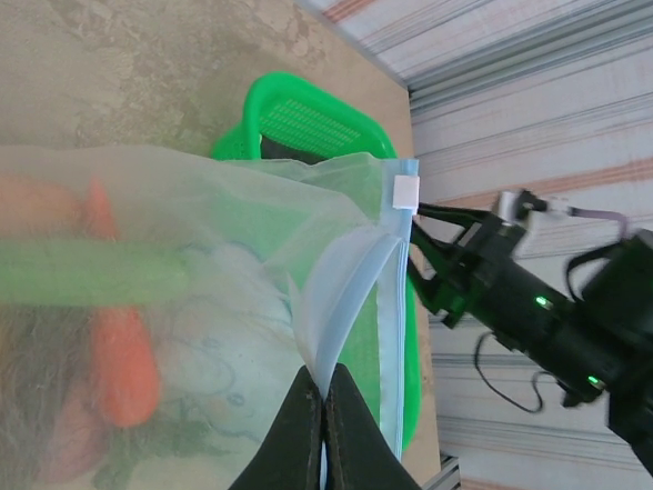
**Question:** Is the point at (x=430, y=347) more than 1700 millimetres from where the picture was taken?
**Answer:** no

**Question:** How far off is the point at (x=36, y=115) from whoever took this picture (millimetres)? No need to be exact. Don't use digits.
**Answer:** three hundred six millimetres

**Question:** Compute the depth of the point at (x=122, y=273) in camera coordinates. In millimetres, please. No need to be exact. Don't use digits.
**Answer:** three hundred sixteen millimetres

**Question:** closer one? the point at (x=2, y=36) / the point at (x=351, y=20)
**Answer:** the point at (x=2, y=36)

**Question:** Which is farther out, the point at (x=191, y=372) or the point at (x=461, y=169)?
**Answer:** the point at (x=461, y=169)

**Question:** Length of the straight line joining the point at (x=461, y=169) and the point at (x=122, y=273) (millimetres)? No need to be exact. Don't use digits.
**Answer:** seven hundred three millimetres

